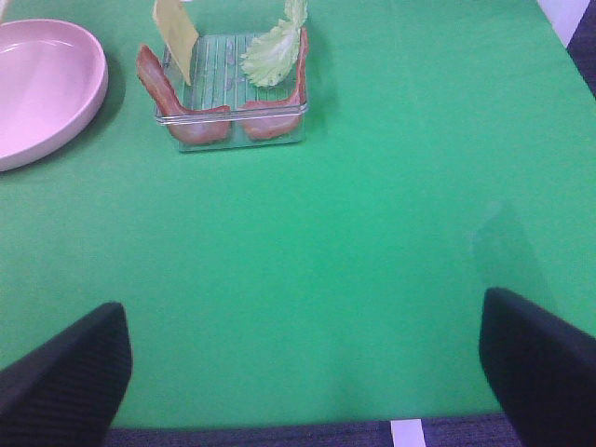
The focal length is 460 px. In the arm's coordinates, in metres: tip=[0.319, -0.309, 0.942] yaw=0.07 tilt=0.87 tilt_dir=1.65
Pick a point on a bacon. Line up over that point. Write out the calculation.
Bacon: pixel (196, 132)
Going straight down, the gripper lands at: (291, 411)
Offset right in the picture: about -0.086 m
Offset up in the picture: about 0.230 m
Picture right, in the arm's axes = (cos(yaw), sin(yaw)) = (cos(0.07), sin(0.07)) = (0.998, 0.070)
Picture up, in the arm's axes = (-sin(yaw), cos(yaw)) = (-0.070, 0.998)
Move = offset right * picture right + offset up * picture up = -0.086 * (0.998, 0.070) + 0.230 * (-0.070, 0.998) = (-0.102, 0.224) m
Target = tip + move = (0.319, -0.309) + (-0.102, 0.224) = (0.217, -0.085) m
Distance to move = sqrt((-0.102)^2 + 0.224^2) = 0.246 m
Lined up before moving (within 0.02 m)? 0.246 >= 0.02, so no
